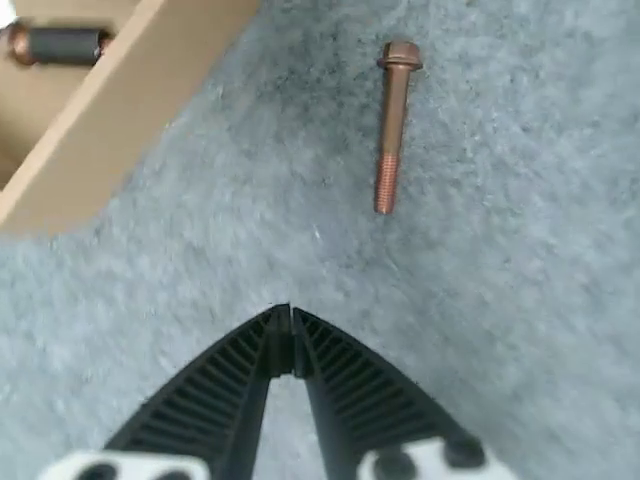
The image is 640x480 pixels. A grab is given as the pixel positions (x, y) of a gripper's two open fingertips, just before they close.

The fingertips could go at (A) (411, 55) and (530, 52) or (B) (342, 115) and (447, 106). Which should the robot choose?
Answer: B

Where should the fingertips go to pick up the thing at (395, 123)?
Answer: [[358, 132], [428, 132]]

